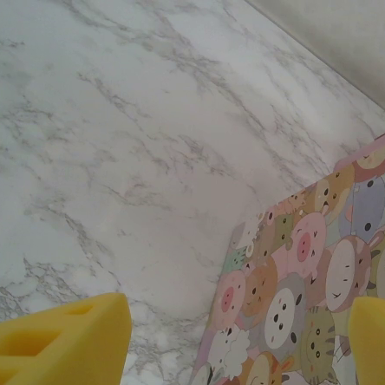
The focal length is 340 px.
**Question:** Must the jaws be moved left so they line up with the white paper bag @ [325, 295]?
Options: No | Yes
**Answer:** No

